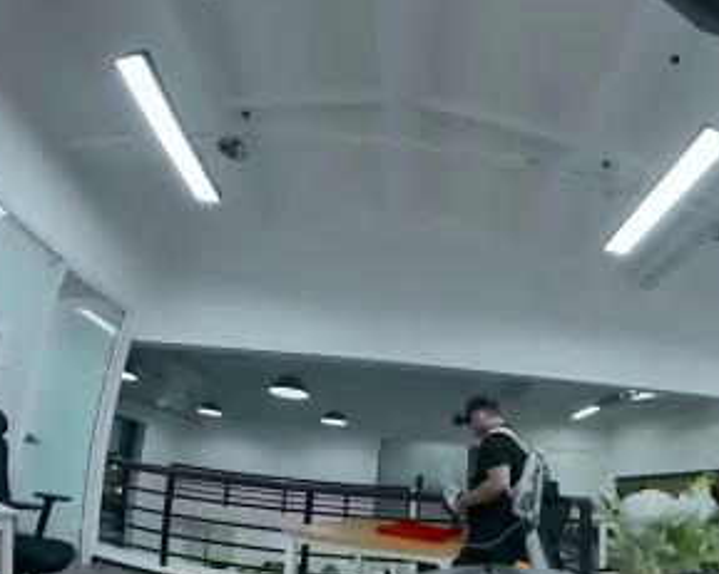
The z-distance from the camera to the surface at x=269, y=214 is 13.5 feet.
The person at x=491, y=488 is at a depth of 5.4 feet.
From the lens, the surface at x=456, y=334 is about 10.9 feet away.
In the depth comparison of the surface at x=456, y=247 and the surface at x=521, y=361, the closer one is the surface at x=521, y=361.
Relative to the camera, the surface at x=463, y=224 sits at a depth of 12.6 feet.
